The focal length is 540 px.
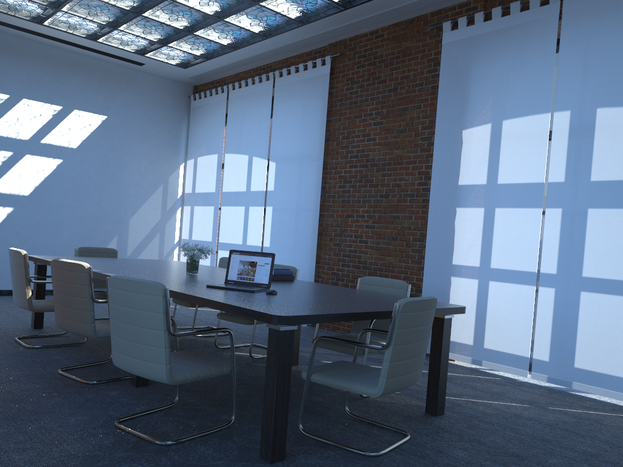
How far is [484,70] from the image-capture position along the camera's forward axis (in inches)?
225

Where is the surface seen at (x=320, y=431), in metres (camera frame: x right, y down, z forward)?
(0.06, 1.12, 3.43)

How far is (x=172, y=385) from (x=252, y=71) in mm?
6289

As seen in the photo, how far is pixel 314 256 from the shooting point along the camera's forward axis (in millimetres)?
7543

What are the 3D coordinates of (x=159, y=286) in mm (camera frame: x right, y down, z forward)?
(-816, 167, 2899)

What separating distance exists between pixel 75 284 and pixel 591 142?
15.0ft

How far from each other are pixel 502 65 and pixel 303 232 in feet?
11.2

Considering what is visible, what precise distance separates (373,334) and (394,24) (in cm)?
412

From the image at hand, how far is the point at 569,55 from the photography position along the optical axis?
507cm

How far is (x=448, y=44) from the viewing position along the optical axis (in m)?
6.06

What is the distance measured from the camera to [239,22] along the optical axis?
712 centimetres

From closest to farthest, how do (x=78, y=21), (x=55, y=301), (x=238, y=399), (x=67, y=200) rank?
(x=238, y=399), (x=55, y=301), (x=78, y=21), (x=67, y=200)

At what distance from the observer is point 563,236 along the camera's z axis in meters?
5.05

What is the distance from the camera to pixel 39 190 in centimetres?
861

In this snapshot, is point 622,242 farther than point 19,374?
Yes

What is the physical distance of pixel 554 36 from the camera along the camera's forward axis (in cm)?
518

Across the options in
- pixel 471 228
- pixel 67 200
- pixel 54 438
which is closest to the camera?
pixel 54 438

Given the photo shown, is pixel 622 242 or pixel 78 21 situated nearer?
pixel 622 242

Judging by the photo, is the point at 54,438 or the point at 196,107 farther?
the point at 196,107

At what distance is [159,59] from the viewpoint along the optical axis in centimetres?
893

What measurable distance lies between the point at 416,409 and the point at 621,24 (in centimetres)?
381

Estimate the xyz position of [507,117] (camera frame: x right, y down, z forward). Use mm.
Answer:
(2003, -1403, 5504)

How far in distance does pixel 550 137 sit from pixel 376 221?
220cm
